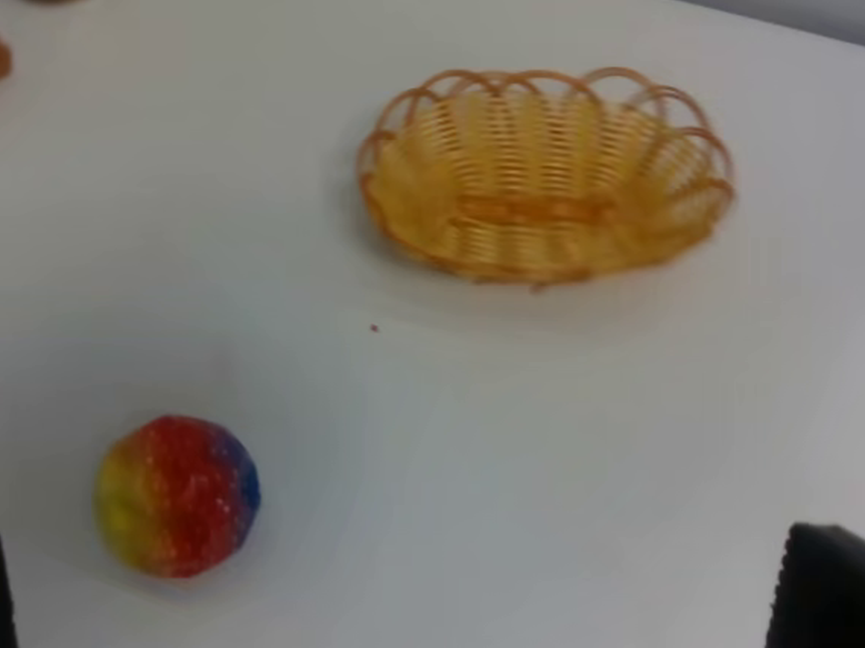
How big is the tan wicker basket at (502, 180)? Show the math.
Physical size ≈ 19.1 cm
Opposite edges: (359, 179), (731, 175)
Size in the image = √((731 − 359)² + (179 − 175)²) = 372 px
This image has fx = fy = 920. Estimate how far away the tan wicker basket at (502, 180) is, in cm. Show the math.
Depth = focal length × physical size / size in the image = 920 × 19.1 / 372 = 47.2 cm
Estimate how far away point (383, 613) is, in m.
0.39
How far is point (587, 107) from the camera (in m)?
0.46
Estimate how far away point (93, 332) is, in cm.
43.5
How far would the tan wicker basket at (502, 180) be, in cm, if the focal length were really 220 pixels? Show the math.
Depth = focal length × physical size / size in the image = 220 × 19.1 / 372 = 11.3 cm
